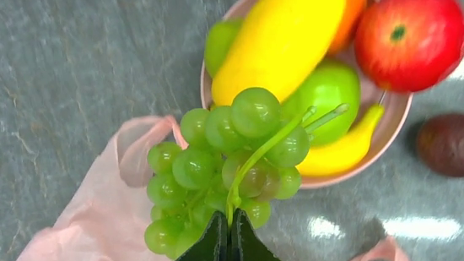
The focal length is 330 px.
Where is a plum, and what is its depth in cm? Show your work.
Pixel: (455, 144)
Endpoints: (455, 113), (455, 176)
Span in the image = 176 - 113 = 63 px
Real span ≈ 5.4 cm
Distance from the camera = focal length × real span / span in the image = 330 × 5.4 / 63 = 28.3 cm
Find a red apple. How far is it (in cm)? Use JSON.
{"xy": [412, 35], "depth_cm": 22.5}
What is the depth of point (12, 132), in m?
0.420
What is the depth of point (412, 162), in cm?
32.8
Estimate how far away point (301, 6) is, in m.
0.213
